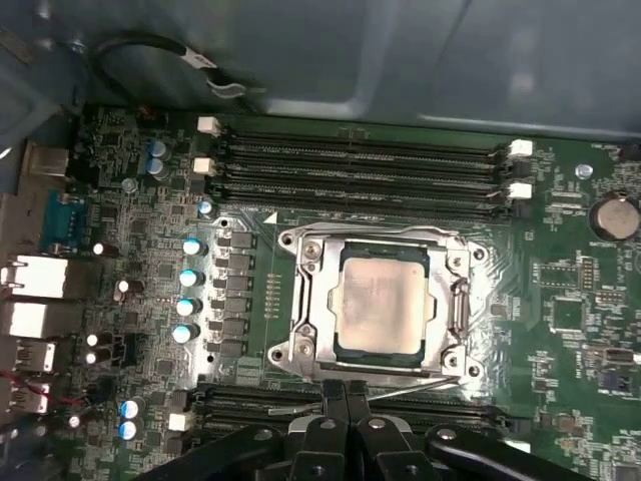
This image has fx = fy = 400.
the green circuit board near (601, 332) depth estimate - 19 centimeters
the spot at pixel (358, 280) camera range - 19 centimeters
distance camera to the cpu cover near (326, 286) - 19 centimeters
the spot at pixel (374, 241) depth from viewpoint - 19 centimeters
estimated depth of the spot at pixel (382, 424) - 11 centimeters
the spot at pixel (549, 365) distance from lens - 19 centimeters
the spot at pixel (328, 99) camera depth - 19 centimeters
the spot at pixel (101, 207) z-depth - 20 centimeters
